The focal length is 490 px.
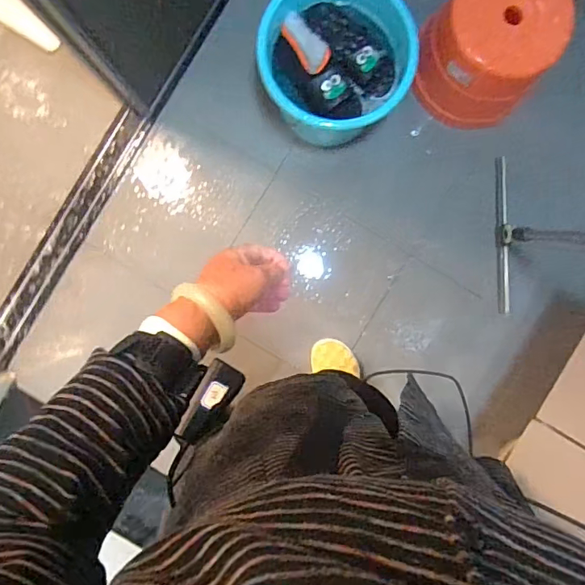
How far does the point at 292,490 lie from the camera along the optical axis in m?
0.231

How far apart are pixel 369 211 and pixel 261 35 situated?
18.39 inches

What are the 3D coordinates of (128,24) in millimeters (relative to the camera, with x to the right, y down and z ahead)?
(-359, -587, 1062)

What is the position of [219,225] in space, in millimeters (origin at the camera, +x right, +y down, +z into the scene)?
(-182, -167, 1208)

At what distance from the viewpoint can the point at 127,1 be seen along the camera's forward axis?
104.4 cm

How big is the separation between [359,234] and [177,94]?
55.3 cm

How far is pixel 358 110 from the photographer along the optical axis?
100.8 centimetres

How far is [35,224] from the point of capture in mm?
1183

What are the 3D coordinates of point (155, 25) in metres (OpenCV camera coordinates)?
(-0.312, -0.609, 1.103)

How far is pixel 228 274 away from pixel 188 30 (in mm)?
974

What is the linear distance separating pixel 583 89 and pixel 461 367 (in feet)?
2.570

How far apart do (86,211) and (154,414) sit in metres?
0.943

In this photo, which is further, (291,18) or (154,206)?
(154,206)

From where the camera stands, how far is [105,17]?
3.353 feet

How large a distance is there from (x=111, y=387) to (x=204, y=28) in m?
1.096

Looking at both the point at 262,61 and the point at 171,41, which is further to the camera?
the point at 171,41

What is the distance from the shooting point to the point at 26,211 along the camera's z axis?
3.819 ft

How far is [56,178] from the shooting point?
1.182 m

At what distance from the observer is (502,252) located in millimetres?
1169

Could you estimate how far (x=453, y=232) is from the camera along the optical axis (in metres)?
1.185
